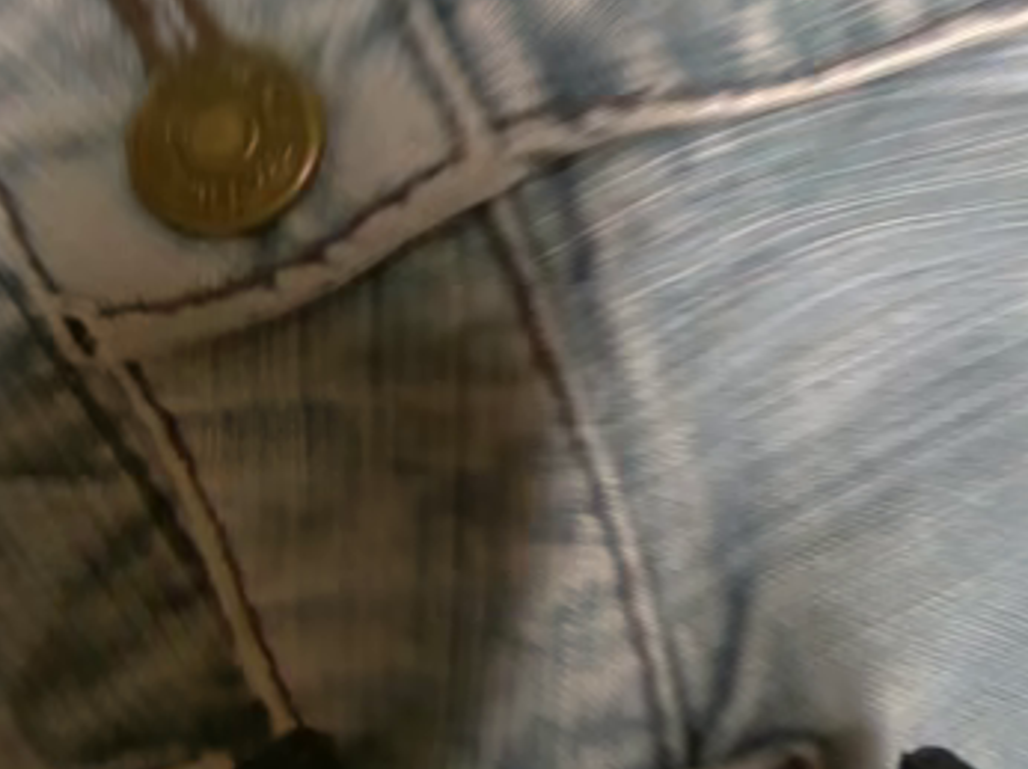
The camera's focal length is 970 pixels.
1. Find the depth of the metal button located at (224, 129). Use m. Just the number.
0.09
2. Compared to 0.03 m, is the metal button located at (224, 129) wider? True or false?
false
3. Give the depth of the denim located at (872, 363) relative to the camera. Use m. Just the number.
0.12
